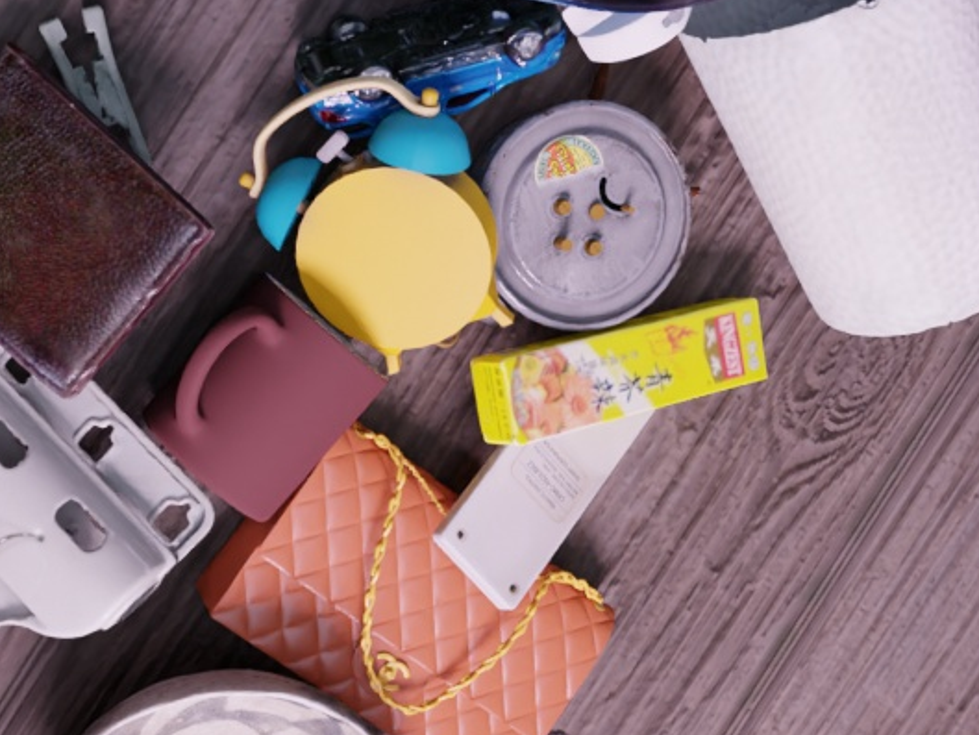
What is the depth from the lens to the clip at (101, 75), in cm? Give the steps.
Edges: (94, 5), (147, 164)
Actual size parallel to the image plane: about 7.2 cm
Size in the image = sqrt((147 - 94)^2 + (164 - 5)^2) = 168 px
Focal length: about 1700 px
Distance = focal length * actual size / size in the image = 1700 * 7.2 / 168 = 72.9 cm
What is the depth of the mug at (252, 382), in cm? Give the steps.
Edges: (329, 326), (196, 480)
Actual size parallel to the image plane: about 8.8 cm
Size in the image = sqrt((329 - 196)^2 + (480 - 326)^2) = 203 px
Distance = focal length * actual size / size in the image = 1700 * 8.8 / 203 = 73.7 cm
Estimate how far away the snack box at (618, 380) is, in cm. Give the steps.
Edges: (475, 404), (763, 337)
Actual size parallel to the image plane: about 13.7 cm
Size in the image = sqrt((763 - 475)^2 + (404 - 337)^2) = 296 px
Distance = focal length * actual size / size in the image = 1700 * 13.7 / 296 = 78.7 cm
